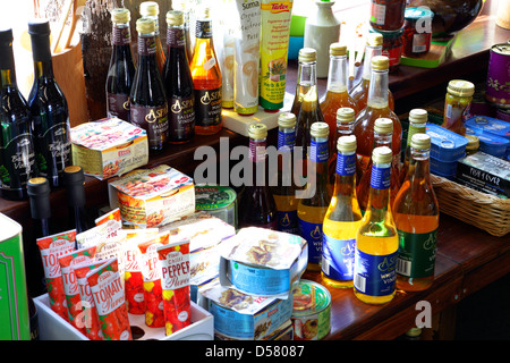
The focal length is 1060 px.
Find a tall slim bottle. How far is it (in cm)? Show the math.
Pixel: (48, 109)
Endpoints: (37, 19), (57, 185)
Apparent size = sqrt((57 - 37)^2 + (185 - 19)^2) = 167 px
Physical size: about 24.8 cm
Depth = focal length * physical size / apparent size = 1060 * 24.8 / 167 = 157.4 cm
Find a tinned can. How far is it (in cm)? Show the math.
Pixel: (311, 311)
Endpoints: (309, 280), (311, 339)
Apparent size = sqrt((311 - 309)^2 + (339 - 280)^2) = 59 px
Physical size: about 8.7 cm
Depth = focal length * physical size / apparent size = 1060 * 8.7 / 59 = 156.3 cm
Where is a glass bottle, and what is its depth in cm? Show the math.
Pixel: (416, 220)
Endpoints: (414, 290), (419, 134)
Apparent size = sqrt((419 - 414)^2 + (290 - 134)^2) = 156 px
Physical size: about 24.6 cm
Depth = focal length * physical size / apparent size = 1060 * 24.6 / 156 = 167.2 cm
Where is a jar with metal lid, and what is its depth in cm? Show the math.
Pixel: (457, 104)
Endpoints: (453, 131), (461, 79)
Apparent size = sqrt((461 - 453)^2 + (131 - 79)^2) = 53 px
Physical size: about 9.8 cm
Depth = focal length * physical size / apparent size = 1060 * 9.8 / 53 = 196.0 cm
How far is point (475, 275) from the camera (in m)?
1.822
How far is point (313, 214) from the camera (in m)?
1.708
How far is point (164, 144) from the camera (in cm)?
173.8
